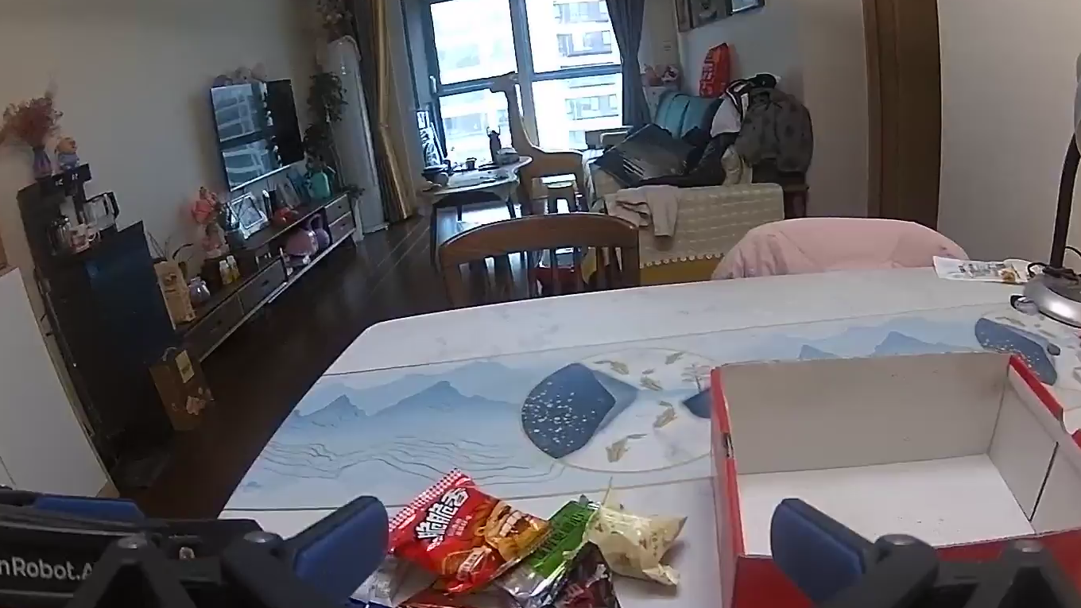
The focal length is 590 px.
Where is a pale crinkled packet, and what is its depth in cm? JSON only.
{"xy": [639, 536], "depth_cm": 39.7}
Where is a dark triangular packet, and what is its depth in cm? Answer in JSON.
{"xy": [591, 587], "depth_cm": 37.7}
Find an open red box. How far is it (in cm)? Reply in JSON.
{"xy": [897, 460], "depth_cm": 47.9}
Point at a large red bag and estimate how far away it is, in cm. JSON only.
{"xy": [468, 528], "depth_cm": 41.3}
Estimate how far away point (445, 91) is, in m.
4.750
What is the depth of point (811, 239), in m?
1.054
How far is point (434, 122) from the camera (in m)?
4.842
